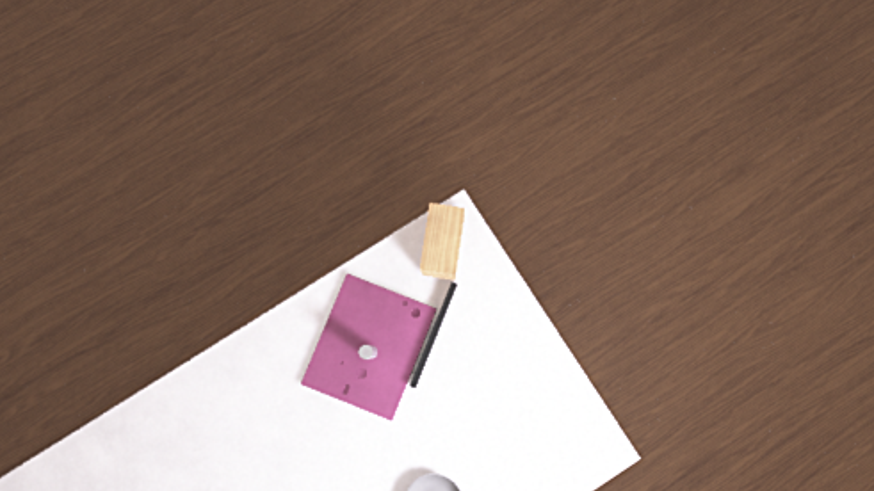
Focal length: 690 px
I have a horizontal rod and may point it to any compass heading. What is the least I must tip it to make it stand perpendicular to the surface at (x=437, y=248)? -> Approximately 90 degrees.
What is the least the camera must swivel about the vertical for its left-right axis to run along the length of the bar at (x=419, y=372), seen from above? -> Approximately 68 degrees.
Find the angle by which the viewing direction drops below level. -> Approximately 81 degrees.
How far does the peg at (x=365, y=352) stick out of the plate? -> Approximately 6.0 cm.
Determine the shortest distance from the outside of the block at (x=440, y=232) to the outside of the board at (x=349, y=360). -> Approximately 4.2 cm.
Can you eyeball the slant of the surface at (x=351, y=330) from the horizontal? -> Approximately 0 degrees.
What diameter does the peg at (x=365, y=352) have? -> Approximately 2.1 cm.
